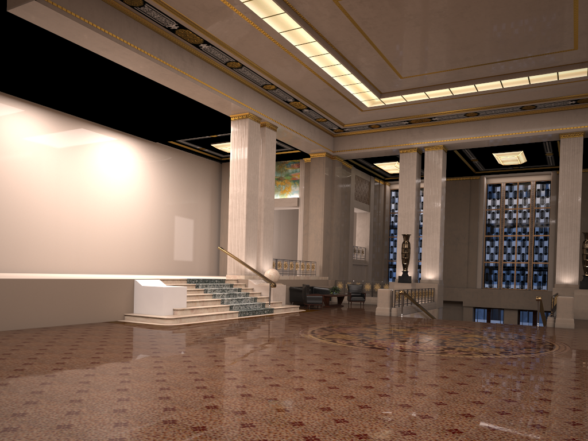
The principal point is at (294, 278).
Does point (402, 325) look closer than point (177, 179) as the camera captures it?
Yes

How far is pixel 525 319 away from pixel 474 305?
7.88 ft

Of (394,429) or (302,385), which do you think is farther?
(302,385)

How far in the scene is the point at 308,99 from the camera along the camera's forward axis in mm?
17694

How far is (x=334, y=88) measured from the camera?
54.6 ft

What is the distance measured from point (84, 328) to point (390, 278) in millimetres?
20616

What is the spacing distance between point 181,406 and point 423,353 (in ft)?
15.5

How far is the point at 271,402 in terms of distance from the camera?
4.75 meters

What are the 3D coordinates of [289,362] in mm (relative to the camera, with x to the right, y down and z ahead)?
(-67, 1145, 6941)

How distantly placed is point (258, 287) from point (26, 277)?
22.8 feet

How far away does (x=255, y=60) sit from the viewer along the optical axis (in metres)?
14.6

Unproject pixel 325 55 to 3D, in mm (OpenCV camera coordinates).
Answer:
(873, -6227, 14116)

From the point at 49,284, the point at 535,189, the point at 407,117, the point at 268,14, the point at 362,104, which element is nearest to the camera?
the point at 49,284

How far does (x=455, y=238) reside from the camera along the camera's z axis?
25971 millimetres

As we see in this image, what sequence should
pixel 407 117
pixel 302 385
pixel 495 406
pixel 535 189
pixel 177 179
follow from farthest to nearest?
1. pixel 535 189
2. pixel 177 179
3. pixel 407 117
4. pixel 302 385
5. pixel 495 406

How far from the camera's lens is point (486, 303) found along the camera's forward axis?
981 inches

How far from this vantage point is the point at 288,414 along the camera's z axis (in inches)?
172

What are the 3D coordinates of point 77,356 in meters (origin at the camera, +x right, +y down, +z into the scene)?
(-2.95, 1.06, 6.88)

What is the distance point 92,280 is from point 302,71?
8.90m

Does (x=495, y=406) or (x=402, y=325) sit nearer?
(x=495, y=406)

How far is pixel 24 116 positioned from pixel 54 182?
2.16 m

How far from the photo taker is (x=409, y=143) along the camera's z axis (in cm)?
2017

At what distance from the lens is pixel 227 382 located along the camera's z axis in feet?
18.3
